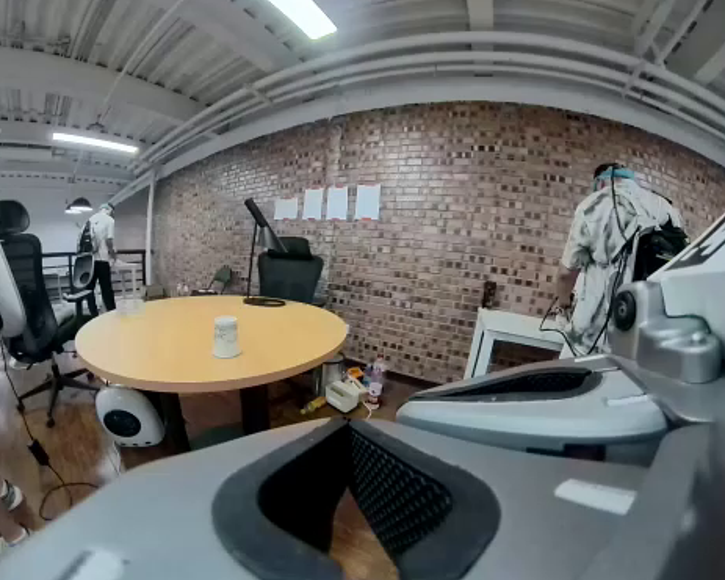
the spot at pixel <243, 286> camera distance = 2.65 metres
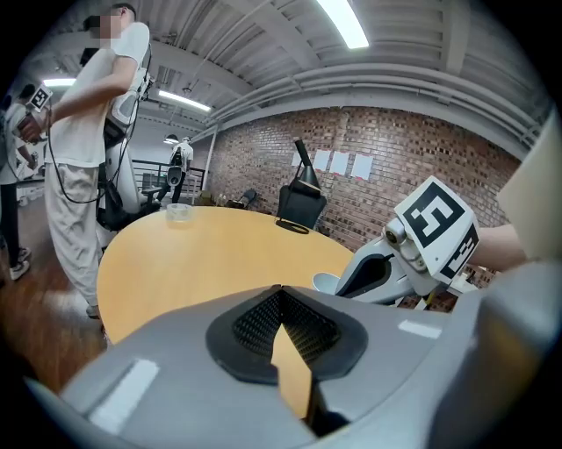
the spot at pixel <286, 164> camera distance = 2.11 metres
